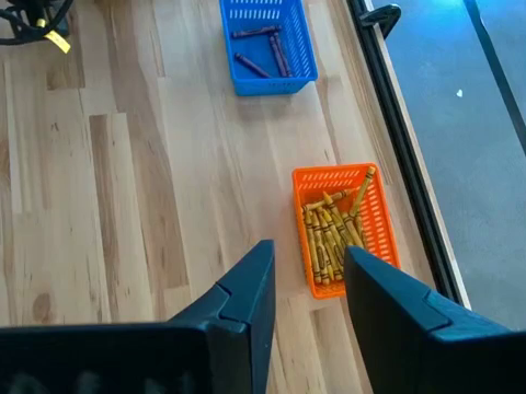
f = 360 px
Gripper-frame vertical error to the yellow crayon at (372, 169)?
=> Move 6.6 centimetres down.
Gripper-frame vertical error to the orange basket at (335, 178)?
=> It's 7.9 centimetres down in the gripper's frame.
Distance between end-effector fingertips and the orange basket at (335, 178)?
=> 34.7 centimetres away.
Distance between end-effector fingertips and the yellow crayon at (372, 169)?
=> 35.3 centimetres away.
